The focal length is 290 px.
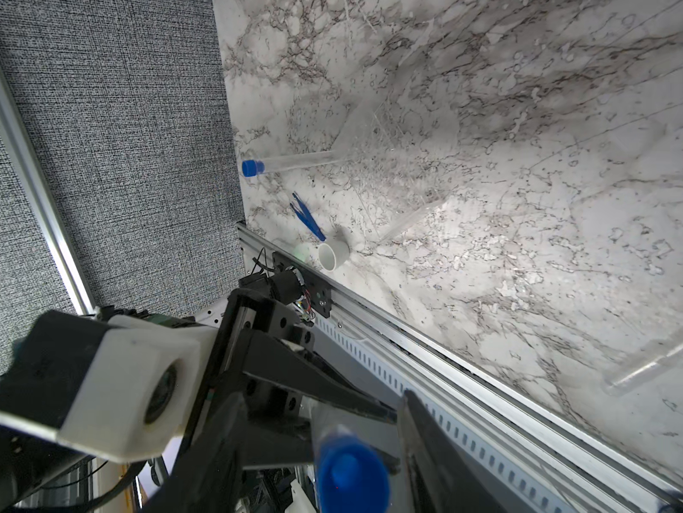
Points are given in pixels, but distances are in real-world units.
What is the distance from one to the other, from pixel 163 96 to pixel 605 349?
81.0cm

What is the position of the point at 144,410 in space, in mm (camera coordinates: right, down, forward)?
(-58, 42, 80)

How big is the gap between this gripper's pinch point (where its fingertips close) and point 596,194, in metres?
0.248

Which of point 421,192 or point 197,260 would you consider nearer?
point 421,192

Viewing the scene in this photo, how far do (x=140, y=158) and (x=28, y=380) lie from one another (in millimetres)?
686

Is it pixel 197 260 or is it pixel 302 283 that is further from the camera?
pixel 197 260

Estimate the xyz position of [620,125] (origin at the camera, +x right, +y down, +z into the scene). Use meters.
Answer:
(0.184, -0.082, 0.204)

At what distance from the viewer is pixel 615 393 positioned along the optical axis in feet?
0.829

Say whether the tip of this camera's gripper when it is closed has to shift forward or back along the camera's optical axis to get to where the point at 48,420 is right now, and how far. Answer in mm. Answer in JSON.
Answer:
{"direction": "back", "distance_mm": 24}

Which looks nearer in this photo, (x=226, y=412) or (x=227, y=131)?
(x=226, y=412)

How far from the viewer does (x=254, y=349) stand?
0.481ft

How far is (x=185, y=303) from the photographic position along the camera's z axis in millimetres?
767

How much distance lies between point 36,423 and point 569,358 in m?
0.344

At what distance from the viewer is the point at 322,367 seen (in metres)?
0.180

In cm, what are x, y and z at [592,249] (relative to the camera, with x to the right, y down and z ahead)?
(18.9, -0.6, 23.5)

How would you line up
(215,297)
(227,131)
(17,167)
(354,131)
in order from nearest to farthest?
(354,131)
(17,167)
(227,131)
(215,297)

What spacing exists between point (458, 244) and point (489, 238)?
0.032 m

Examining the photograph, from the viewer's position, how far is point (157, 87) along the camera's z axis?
1.927 feet

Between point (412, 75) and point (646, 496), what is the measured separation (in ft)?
1.298

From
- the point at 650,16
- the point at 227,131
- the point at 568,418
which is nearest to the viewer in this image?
the point at 650,16

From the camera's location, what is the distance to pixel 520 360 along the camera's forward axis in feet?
0.991

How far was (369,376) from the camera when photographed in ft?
1.663

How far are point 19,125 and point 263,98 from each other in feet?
1.395

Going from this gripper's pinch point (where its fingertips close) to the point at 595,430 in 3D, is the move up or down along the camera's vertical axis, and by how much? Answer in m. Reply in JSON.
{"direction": "down", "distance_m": 0.093}

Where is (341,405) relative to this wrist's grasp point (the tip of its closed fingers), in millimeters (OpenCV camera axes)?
(9, 17, 40)

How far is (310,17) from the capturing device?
37.2 centimetres

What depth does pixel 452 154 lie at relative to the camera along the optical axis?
0.290 metres
